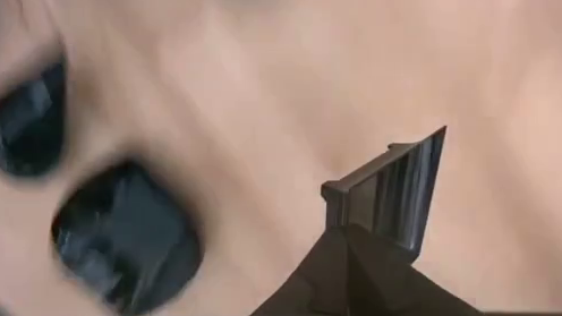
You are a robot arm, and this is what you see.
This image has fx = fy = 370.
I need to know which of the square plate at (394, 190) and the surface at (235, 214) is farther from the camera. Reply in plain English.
It's the surface at (235, 214).
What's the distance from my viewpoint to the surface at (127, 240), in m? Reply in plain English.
I'd estimate 0.212 metres.
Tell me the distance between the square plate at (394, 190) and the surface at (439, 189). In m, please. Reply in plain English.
0.099 metres or so.
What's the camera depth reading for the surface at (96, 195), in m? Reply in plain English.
Looks like 0.212 metres.
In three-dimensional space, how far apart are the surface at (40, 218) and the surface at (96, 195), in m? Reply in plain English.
Somewhere around 0.066 metres.
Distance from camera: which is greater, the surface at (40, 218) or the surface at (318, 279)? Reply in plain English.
The surface at (40, 218).
